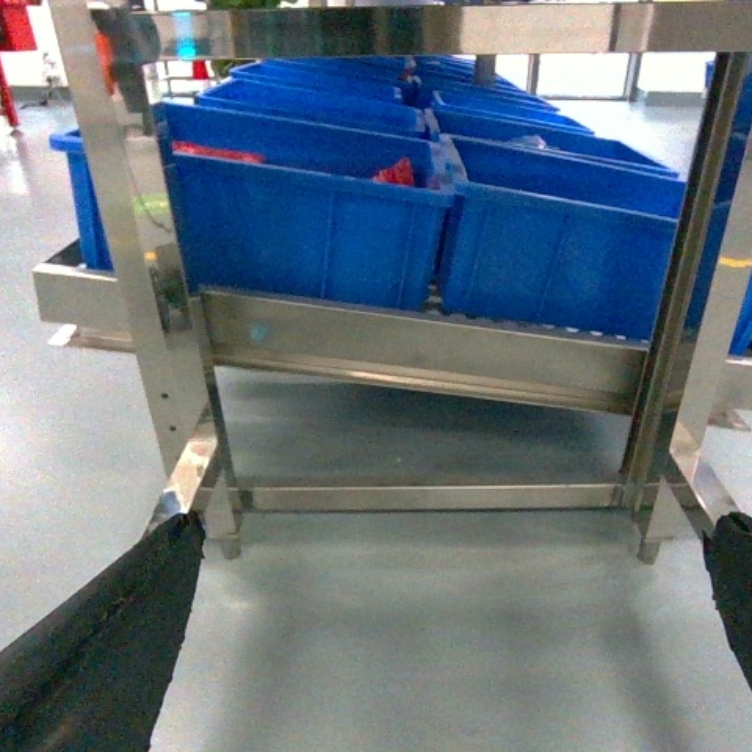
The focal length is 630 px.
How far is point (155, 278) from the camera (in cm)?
64.8
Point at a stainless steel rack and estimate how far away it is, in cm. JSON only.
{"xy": [677, 379], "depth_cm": 71.9}
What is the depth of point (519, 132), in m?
1.422
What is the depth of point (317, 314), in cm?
77.9
